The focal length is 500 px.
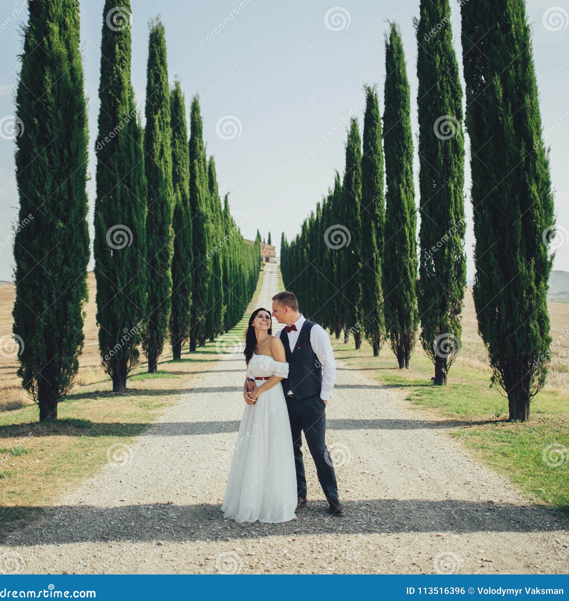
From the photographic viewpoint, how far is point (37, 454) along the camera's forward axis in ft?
22.0

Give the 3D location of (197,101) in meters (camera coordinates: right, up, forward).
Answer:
(-3.76, 8.63, 21.52)

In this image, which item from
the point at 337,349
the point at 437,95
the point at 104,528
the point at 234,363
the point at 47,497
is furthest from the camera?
the point at 337,349

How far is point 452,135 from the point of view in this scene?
11.6m

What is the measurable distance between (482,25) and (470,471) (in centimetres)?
738

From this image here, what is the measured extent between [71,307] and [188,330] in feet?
33.7

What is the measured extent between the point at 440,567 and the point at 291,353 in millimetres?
2130

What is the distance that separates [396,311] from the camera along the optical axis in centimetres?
1493

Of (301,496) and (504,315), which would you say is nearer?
(301,496)

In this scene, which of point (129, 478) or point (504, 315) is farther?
point (504, 315)

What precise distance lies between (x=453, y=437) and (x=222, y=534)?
4.29m

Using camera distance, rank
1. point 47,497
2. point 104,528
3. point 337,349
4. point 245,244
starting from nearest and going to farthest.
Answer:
point 104,528 < point 47,497 < point 337,349 < point 245,244

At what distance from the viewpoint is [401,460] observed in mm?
6235

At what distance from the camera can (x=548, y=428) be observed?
7.53m

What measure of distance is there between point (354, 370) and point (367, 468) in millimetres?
8963

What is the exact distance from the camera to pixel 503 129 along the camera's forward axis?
8.05 metres

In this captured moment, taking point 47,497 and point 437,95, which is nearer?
point 47,497

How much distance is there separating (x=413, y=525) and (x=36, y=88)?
28.2ft

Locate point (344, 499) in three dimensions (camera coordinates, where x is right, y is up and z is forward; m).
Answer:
(0.61, -2.00, 5.01)

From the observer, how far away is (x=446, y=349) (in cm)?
1175

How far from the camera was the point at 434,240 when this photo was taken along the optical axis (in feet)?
38.6

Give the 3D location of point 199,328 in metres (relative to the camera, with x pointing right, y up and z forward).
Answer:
(-3.84, -1.27, 22.35)

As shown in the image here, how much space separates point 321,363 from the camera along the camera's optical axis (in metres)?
4.62
